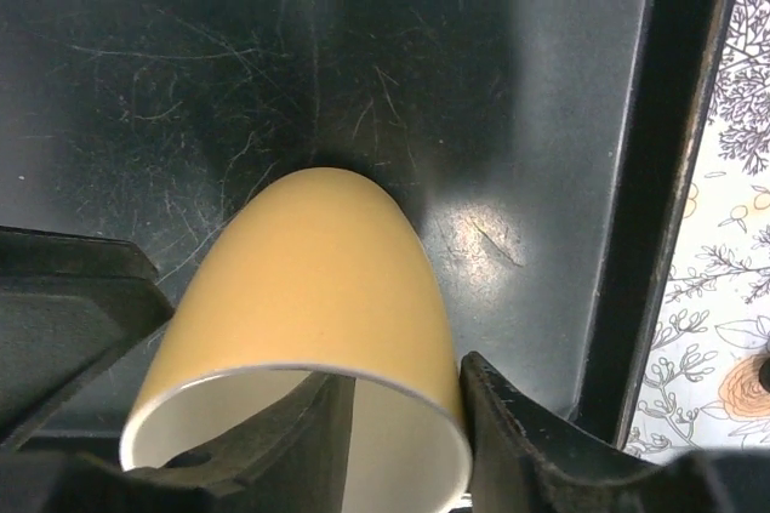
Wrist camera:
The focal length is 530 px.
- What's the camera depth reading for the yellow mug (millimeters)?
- The estimated depth of the yellow mug from the camera is 111 mm.
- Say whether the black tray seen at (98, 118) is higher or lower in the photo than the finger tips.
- The black tray seen at (98, 118) is higher in the photo.
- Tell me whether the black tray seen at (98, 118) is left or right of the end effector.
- Horizontally, the black tray seen at (98, 118) is offset from the gripper to the left.
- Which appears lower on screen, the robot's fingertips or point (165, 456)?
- In the image, point (165, 456) appears lower than the robot's fingertips.
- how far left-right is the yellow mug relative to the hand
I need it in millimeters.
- Lining my fingers up with the yellow mug takes a sideways move of 20 mm left.
